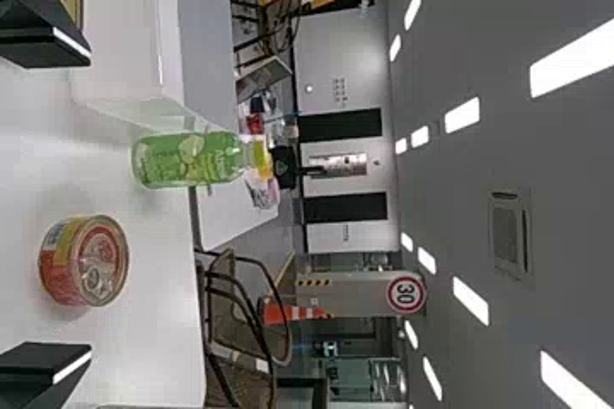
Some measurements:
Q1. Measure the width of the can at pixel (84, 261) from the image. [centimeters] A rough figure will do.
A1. 8 centimeters

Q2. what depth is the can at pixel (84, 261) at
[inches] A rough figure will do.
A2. 11 inches

